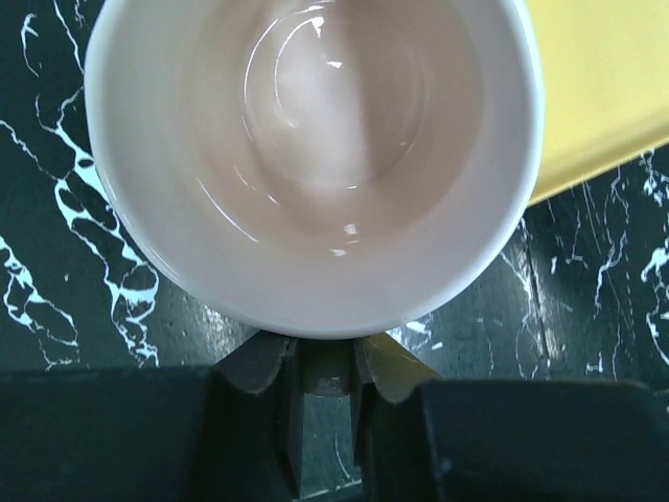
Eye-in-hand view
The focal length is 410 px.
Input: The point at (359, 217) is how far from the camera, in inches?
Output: I'd estimate 5.3 in.
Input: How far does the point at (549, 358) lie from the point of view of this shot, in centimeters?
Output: It's roughly 22.5 cm from the lens.
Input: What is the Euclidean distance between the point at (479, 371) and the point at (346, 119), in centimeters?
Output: Estimated: 15.3 cm.
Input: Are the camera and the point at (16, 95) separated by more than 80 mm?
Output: Yes.
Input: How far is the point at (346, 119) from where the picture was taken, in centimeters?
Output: Its depth is about 15.4 cm.
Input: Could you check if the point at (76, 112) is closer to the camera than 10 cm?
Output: No.
